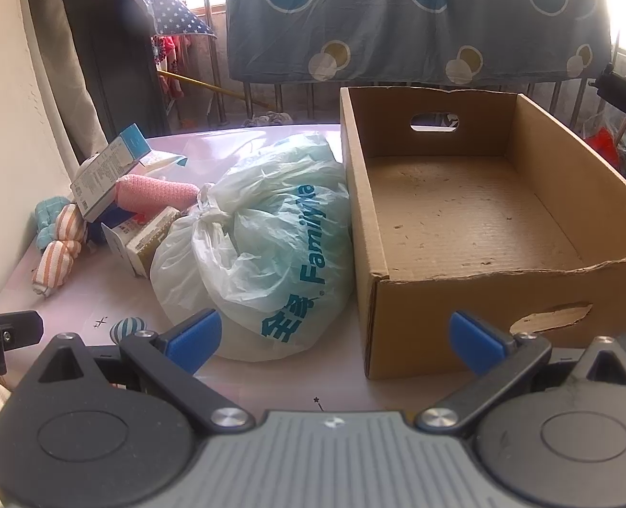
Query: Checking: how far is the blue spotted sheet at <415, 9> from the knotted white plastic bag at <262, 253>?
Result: Roughly 53.1 inches
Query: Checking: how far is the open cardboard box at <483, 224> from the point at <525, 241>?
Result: Roughly 2.3 inches
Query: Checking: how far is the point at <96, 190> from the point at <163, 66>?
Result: Roughly 53.3 inches
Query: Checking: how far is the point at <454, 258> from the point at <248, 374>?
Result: Roughly 9.7 inches
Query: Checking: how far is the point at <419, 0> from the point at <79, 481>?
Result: Roughly 60.9 inches
